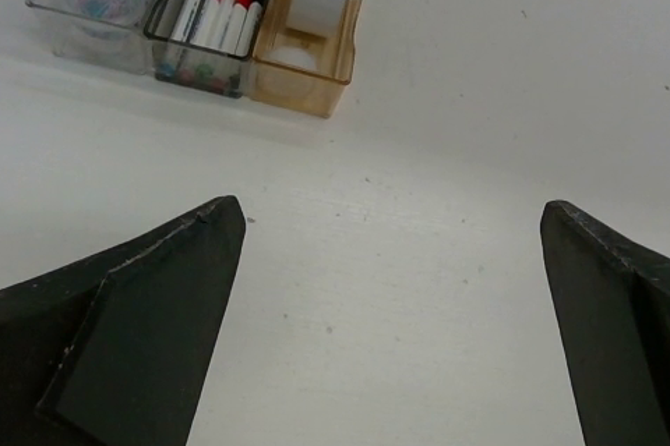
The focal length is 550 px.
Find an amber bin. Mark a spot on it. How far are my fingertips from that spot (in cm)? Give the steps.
Where the fingertips would meet: pixel (389, 210), depth ≈ 14.9 cm
Amber bin: pixel (278, 84), depth ≈ 45.2 cm
Ahead = object depth - fingertip depth = 45.2 - 14.9 = 30.3 cm
Right of the fingertips ≈ -10.3 cm
Down from the fingertips ≈ -7.0 cm
Straight-line distance = √(ahead² + right² + down²) = √(30.3² + (-10.3)² + (-7.0)²) = 32.8 cm
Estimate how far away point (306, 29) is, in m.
0.48
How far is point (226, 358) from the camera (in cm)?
38.5
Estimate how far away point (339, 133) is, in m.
0.50
